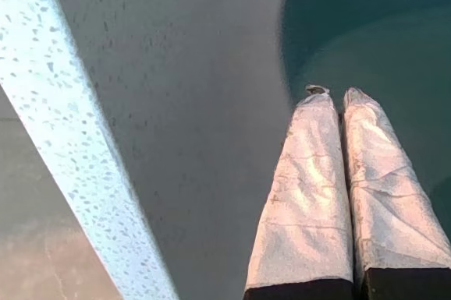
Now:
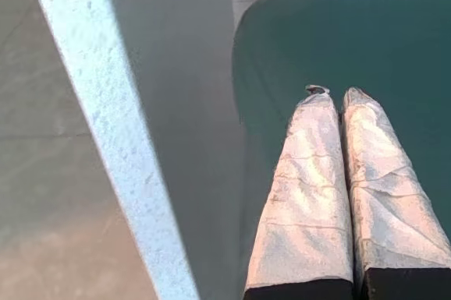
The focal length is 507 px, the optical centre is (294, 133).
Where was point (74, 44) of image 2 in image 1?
[34, 112]
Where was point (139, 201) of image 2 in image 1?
[135, 281]
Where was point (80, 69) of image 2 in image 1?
[46, 142]
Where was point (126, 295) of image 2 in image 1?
out of view
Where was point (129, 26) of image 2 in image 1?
[113, 88]
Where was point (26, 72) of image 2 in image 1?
hidden
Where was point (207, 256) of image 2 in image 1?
out of view
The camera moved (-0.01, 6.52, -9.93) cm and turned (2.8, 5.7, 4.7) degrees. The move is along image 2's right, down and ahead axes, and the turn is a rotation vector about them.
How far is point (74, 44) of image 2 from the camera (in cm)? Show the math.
Same point in image 1: (34, 112)
Lens distortion: small
Corrected for the turn = (34, 112) rotated by (-2.8, -5.7, -4.7) degrees = (-33, 161)
Shift in y = 161 - 44 = 117 px
Pixels from centre = 161 - 133 = 28 px
Depth = (focal length · move down - pixels from centre · move ahead) / shift = (507 · 6.52 - 28 · (-9.93)) / 117 = (3305.64 - (-278.04)) / 117 = 3583.68 / 117 = 30.6 cm
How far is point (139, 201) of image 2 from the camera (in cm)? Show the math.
Same point in image 1: (135, 281)
Lens distortion: small
Corrected for the turn = (135, 281) rotated by (-2.8, -5.7, -4.7) degrees = (89, 330)
Shift in y = 330 - 201 = 129 px
Pixels from centre = 330 - 133 = 197 px
Depth = (focal length · move down - pixels from centre · move ahead) / shift = (507 · 6.52 - 197 · (-9.93)) / 129 = (3305.64 - (-1956.21)) / 129 = 5261.85 / 129 = 40.8 cm
